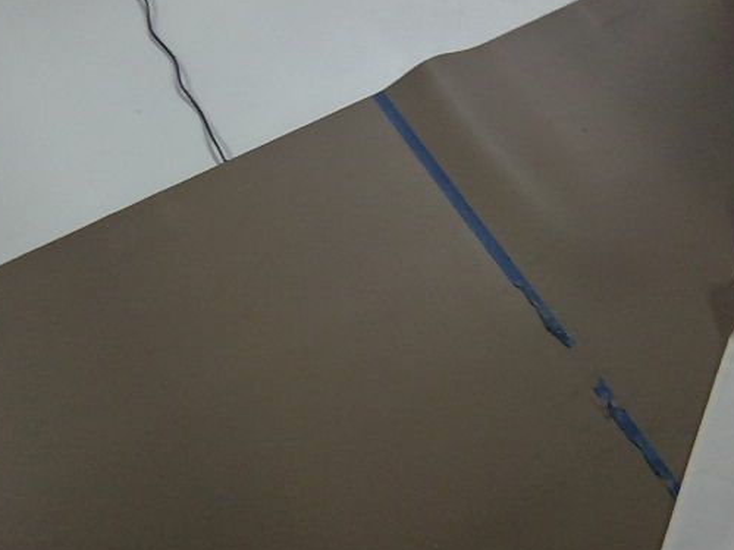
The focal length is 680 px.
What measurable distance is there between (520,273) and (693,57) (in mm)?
255

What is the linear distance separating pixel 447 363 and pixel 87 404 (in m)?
0.237

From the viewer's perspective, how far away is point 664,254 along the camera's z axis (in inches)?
19.18

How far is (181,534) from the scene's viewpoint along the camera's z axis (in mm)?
402

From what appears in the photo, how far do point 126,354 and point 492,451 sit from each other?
0.815ft

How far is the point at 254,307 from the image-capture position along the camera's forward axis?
1.542ft

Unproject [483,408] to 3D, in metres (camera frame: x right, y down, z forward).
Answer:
(0.075, 0.086, 0.437)

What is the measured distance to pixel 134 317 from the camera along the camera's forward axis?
1.532 ft

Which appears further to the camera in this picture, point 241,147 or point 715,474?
point 241,147

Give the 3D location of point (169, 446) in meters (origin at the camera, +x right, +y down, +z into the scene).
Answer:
(-0.125, 0.109, 0.426)

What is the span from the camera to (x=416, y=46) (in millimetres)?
720

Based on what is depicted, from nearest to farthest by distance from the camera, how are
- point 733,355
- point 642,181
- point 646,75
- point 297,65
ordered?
point 733,355 < point 642,181 < point 646,75 < point 297,65

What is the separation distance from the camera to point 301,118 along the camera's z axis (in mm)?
676

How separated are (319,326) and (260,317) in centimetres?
4.1

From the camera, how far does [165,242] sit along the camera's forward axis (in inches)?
19.42

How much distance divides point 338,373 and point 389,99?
23.3 cm

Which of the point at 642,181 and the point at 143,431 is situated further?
the point at 642,181

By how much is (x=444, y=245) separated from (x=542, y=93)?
16.3 centimetres

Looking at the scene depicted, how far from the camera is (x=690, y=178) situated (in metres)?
0.517

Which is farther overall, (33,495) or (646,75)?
(646,75)

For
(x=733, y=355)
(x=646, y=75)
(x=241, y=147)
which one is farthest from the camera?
(x=241, y=147)

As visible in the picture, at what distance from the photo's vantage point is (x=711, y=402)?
1.438 ft

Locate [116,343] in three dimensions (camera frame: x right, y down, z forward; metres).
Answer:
(-0.169, 0.047, 0.458)
